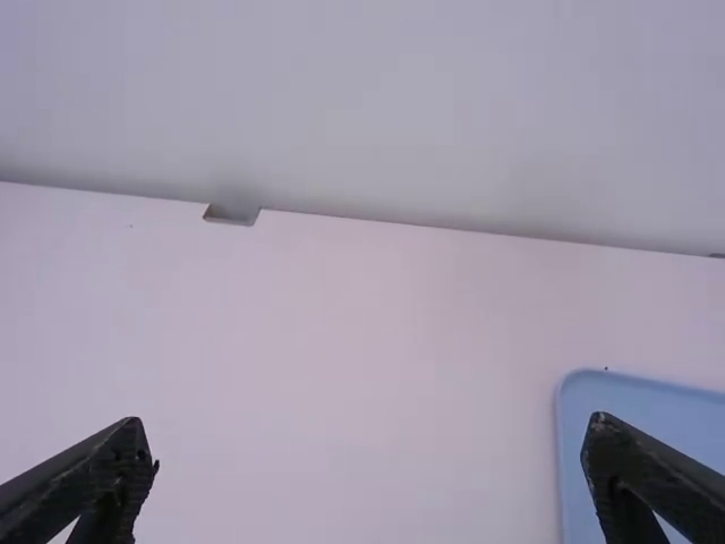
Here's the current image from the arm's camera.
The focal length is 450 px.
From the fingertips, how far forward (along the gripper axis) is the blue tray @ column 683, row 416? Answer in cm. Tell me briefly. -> That'd be 21.3 cm.
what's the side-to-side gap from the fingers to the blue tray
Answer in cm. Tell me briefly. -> My estimate is 26.7 cm right.
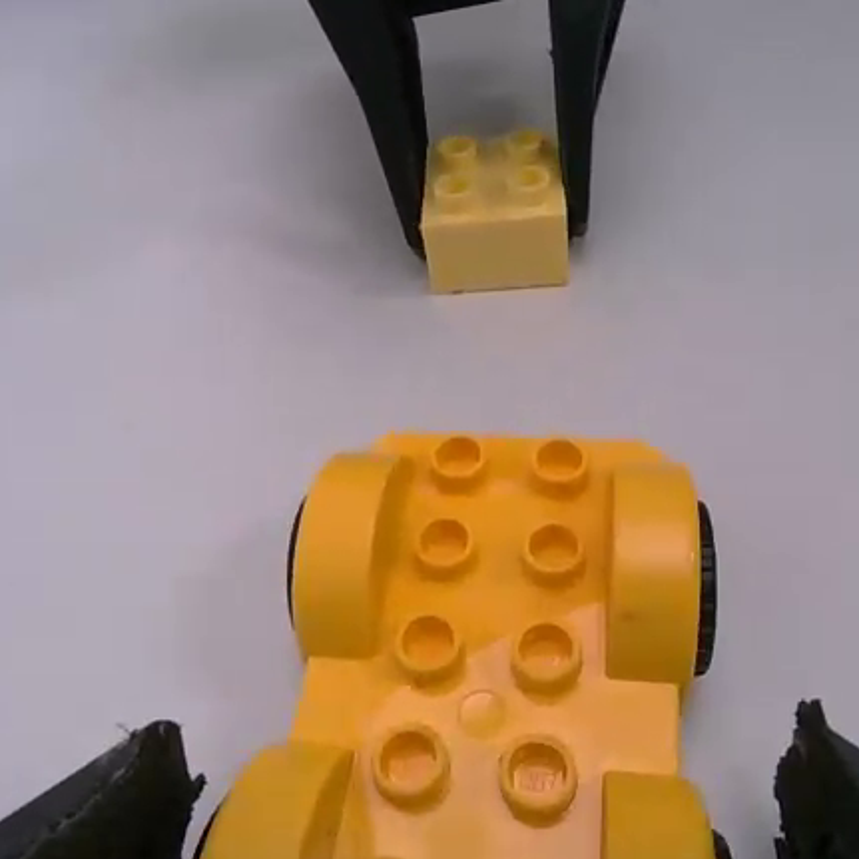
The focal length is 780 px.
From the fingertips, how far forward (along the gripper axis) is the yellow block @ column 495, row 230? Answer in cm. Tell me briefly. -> That'd be 10.8 cm.
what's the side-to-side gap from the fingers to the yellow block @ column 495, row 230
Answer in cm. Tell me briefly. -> My estimate is 0.4 cm right.
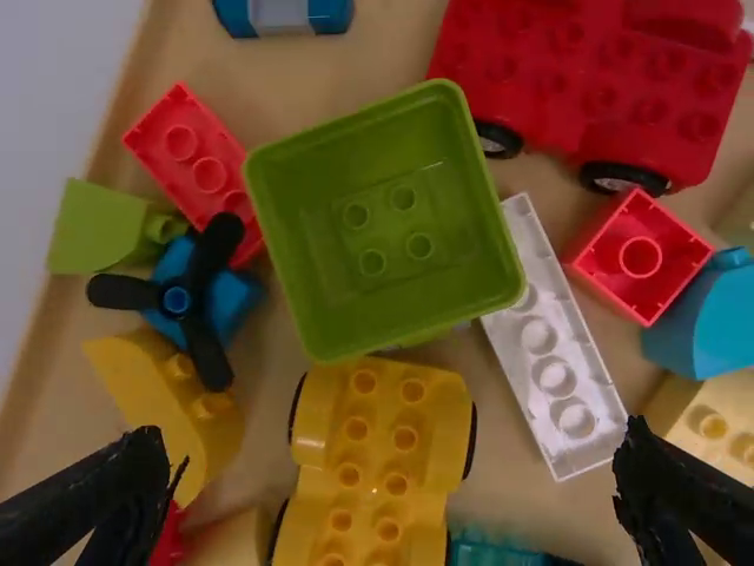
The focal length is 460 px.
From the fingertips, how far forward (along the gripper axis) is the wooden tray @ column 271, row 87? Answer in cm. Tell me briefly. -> That'd be 12.3 cm.
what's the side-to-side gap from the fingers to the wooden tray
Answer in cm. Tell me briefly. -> My estimate is 4.5 cm left.
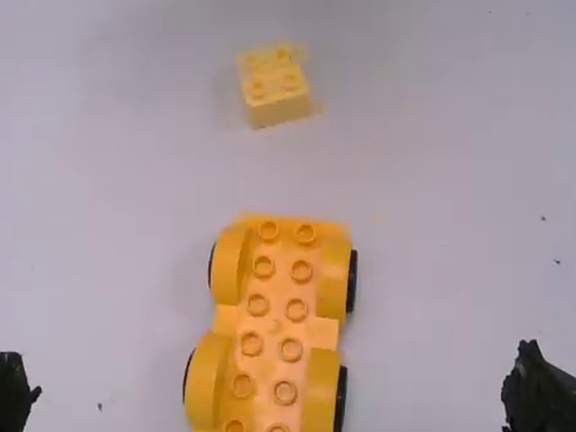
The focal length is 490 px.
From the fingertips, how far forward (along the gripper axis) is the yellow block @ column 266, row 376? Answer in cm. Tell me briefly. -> That'd be 6.9 cm.
